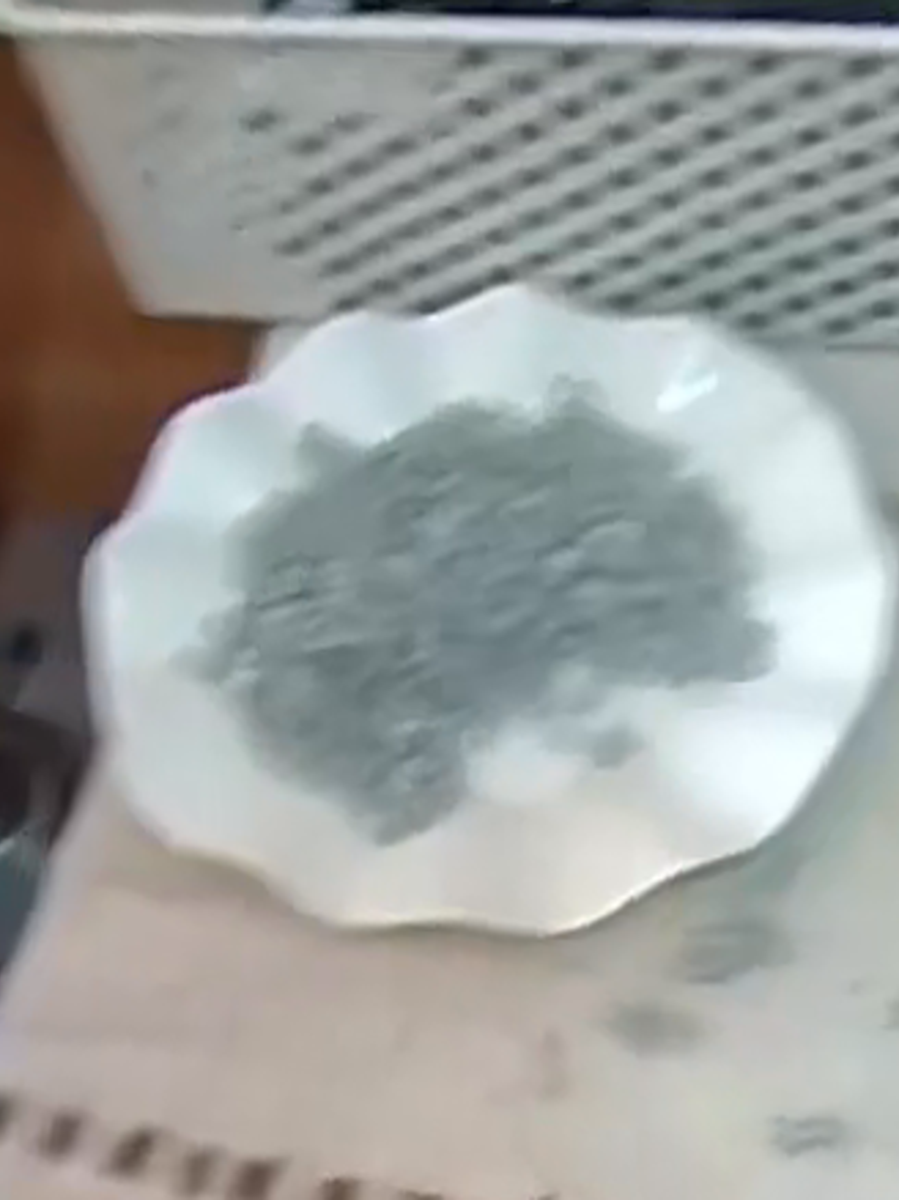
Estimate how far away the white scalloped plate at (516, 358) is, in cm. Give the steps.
Edges: (83, 606), (892, 611)
Physical size ≈ 19.8 cm
Size in pixels = sqrt((892 - 83)^2 + (611 - 606)^2) = 809 px
Focal length ≈ 1920 px
Depth = focal length * physical size / size in pixels = 1920 * 19.8 / 809 = 47.0 cm
